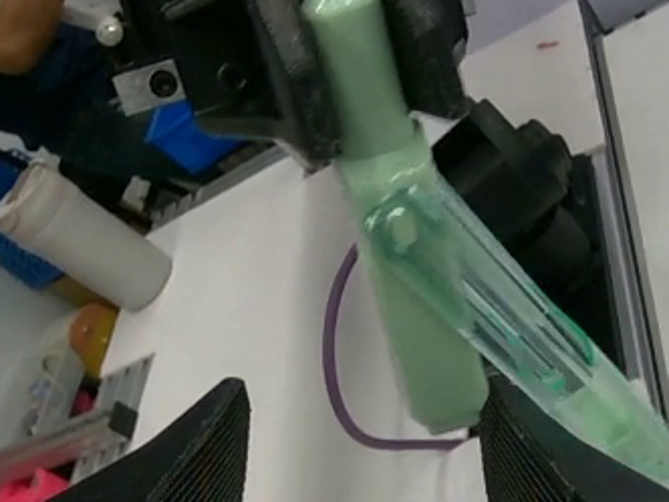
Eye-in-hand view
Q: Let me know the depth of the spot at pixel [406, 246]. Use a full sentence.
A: Measured from the camera, the spot at pixel [406, 246] is 0.106 metres away.
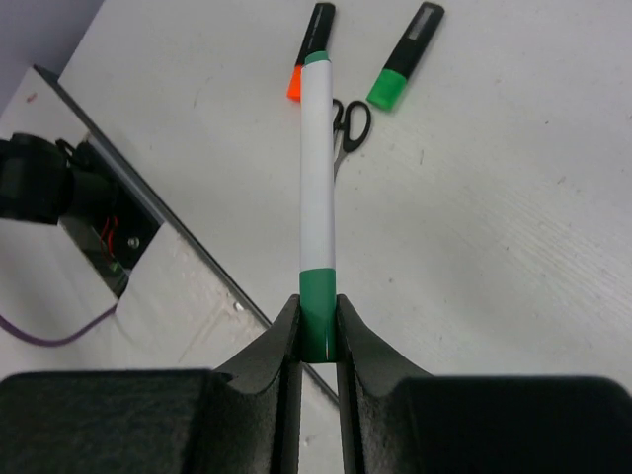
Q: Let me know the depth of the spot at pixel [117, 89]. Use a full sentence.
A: Measured from the camera, the spot at pixel [117, 89] is 0.528 metres away.
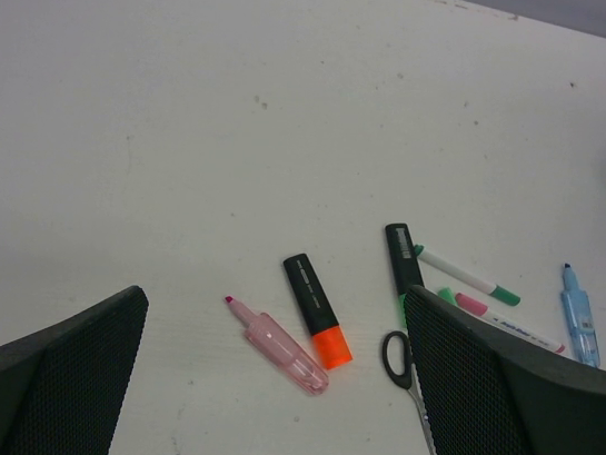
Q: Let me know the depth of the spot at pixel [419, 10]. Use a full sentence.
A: Measured from the camera, the spot at pixel [419, 10] is 0.582 metres away.
